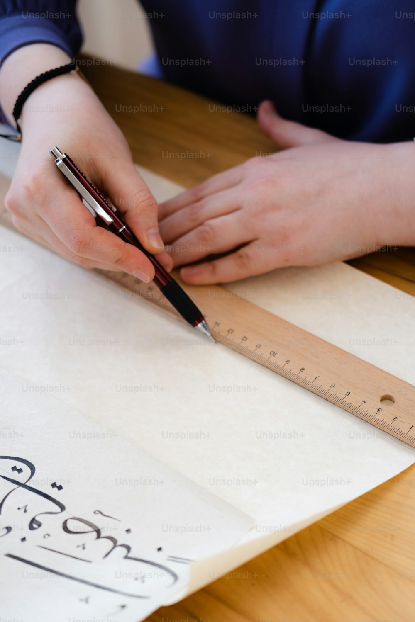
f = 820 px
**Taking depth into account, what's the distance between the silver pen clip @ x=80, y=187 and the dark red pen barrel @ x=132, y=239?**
4.0 centimeters

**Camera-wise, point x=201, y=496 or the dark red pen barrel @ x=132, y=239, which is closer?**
point x=201, y=496

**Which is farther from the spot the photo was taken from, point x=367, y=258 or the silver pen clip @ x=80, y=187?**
point x=367, y=258

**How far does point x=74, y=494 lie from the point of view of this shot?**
38.0 centimeters

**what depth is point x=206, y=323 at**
45.0 centimeters

